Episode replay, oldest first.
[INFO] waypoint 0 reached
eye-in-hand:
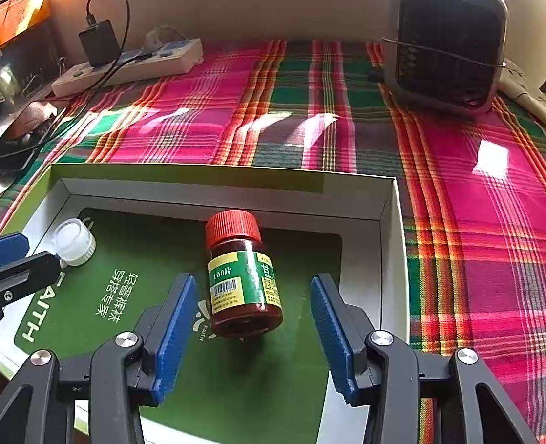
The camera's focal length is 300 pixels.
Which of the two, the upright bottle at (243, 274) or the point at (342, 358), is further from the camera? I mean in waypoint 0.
the upright bottle at (243, 274)
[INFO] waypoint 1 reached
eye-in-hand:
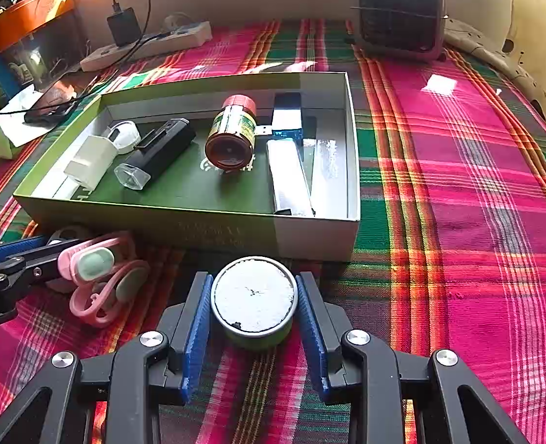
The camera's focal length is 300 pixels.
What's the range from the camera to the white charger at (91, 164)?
~19.7 centimetres
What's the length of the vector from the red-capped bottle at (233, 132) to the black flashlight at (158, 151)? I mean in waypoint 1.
~6.0 centimetres
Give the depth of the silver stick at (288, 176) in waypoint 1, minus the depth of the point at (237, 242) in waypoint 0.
4.4 centimetres
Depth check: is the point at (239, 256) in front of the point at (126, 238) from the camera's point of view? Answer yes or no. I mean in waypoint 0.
yes
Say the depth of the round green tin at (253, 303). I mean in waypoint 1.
~10.8 centimetres
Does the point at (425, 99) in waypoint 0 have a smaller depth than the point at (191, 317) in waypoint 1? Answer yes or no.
no
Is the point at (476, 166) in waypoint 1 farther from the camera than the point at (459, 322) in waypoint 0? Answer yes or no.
yes
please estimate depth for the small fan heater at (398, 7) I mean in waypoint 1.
~25.8 centimetres
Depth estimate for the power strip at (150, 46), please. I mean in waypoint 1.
~40.8 centimetres
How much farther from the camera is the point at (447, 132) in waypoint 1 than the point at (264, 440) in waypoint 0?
10.8 centimetres
